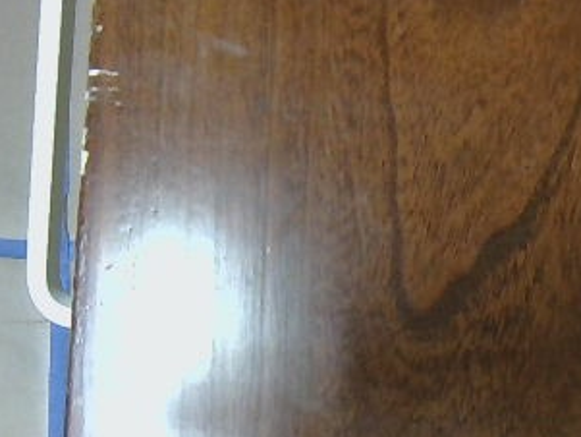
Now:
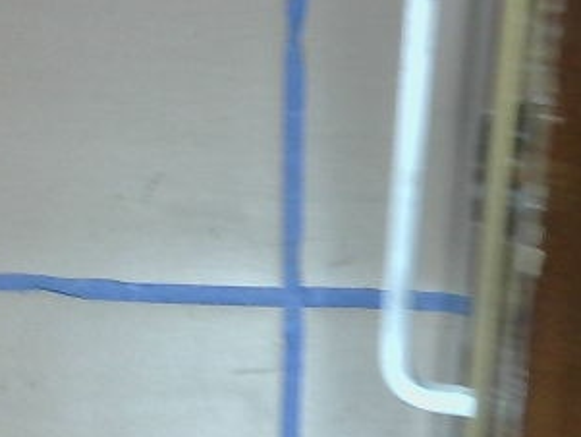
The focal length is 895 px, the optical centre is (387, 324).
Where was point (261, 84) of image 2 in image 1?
[25, 47]
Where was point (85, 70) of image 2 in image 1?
out of view
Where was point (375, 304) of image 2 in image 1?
hidden
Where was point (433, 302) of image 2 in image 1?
hidden
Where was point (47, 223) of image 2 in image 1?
out of view
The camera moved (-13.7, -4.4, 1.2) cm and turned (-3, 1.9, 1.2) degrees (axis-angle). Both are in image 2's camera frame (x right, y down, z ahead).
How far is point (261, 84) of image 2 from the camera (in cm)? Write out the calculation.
Match in image 1: (25, 47)
Lens distortion: small
Corrected for the turn = (25, 47) rotated by (3, -1.9, -1.2) degrees = (-23, -1)
Shift in x = -23 - 261 = -284 px
Pixels from centre = -23 - 387 = -410 px
Depth = (focal length * move right - pixels from centre * move ahead) / shift = (895 * (-13.7) - (-410) * 1.2) / (-284) = (-12261.5 - (-492)) / (-284) = -11769.5 / (-284) = 41.4 cm
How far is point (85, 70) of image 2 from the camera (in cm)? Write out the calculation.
Match in image 1: out of view, so can't triangulate
Depth: about 40.9 cm
